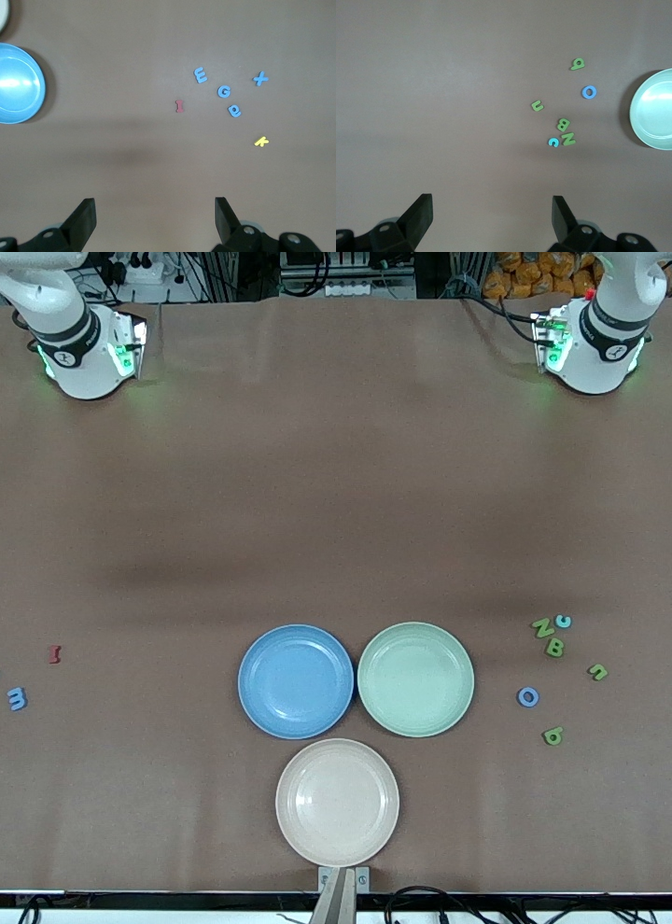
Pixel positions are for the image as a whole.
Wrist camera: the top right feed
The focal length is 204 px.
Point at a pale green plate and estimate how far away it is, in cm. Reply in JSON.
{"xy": [656, 110], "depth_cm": 51.1}
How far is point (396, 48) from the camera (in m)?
0.514
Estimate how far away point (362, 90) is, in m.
0.535
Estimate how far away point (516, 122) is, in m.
0.533
